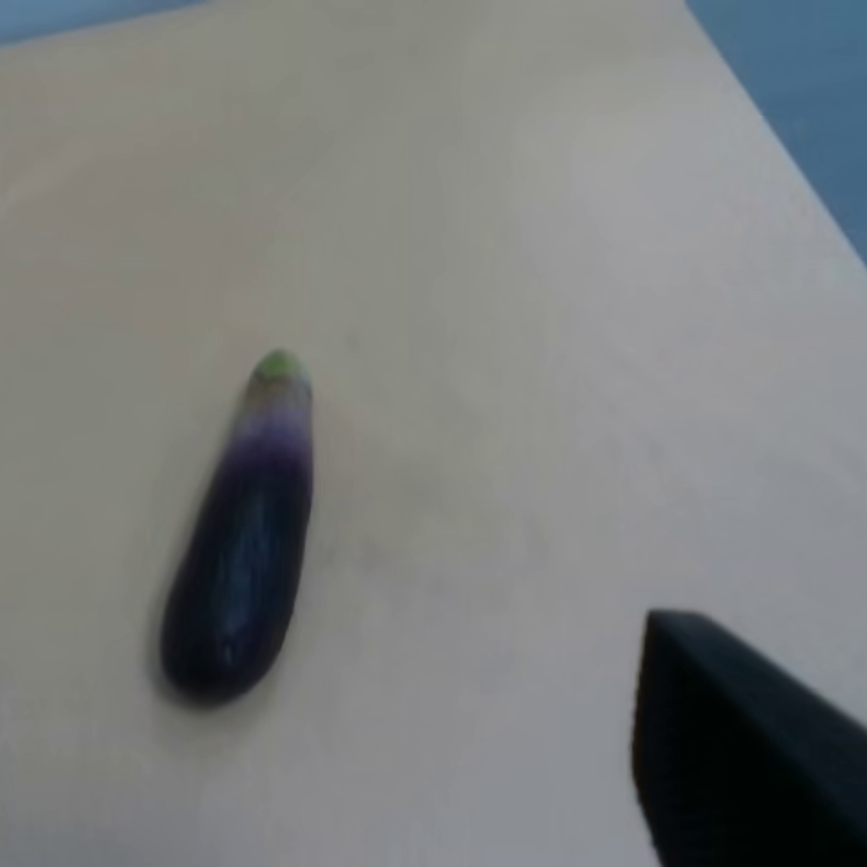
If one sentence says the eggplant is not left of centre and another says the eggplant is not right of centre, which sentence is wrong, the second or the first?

The first

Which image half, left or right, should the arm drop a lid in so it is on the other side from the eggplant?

Right

